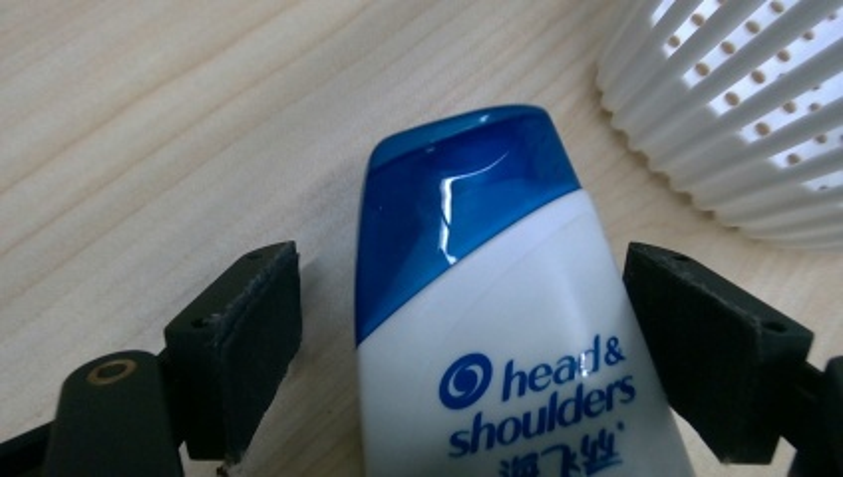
Can you estimate how long the blue cap at (x=464, y=173) is in millimetres? Answer in a sentence.
=> I'd put the blue cap at (x=464, y=173) at 45 mm.
what depth is the bottle at (x=509, y=388) at
Answer in millimetres. Tell me briefly.
=> 73 mm.
Based on this photo, what's the distance between the blue cap at (x=464, y=173) and the bottle at (x=509, y=388) in millimetres? Tell me briefly.
=> Estimated: 38 mm.
